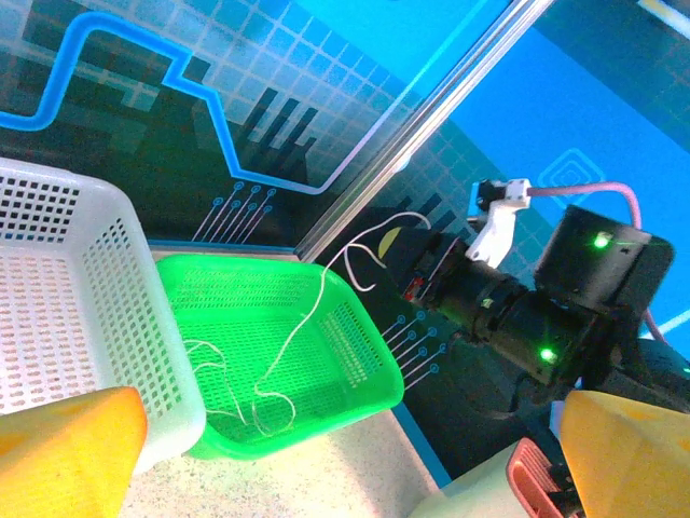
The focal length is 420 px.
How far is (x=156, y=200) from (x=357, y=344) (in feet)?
1.292

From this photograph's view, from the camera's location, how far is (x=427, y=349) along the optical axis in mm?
787

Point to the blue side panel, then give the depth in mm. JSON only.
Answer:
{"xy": [518, 120], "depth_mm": 694}

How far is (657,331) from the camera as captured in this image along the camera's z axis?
35.9cm

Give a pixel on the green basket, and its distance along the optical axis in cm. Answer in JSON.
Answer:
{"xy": [238, 297], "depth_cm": 64.1}

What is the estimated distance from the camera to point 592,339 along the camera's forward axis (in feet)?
0.932

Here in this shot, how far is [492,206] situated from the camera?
352 mm

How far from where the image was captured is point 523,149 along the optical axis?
689mm

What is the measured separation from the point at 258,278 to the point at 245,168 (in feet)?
0.577

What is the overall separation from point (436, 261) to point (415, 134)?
50.0 centimetres

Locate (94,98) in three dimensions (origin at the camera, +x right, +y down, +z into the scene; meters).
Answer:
(-0.273, -0.174, 0.452)

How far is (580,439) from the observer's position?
0.086 m

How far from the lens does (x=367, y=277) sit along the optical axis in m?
0.869

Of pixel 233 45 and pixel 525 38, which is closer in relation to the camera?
pixel 233 45

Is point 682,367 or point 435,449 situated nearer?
point 682,367

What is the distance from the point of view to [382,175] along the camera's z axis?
2.702 feet

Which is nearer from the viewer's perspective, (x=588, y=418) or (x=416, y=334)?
(x=588, y=418)

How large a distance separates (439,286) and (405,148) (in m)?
0.504

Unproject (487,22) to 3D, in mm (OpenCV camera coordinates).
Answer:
(235, -388, 683)
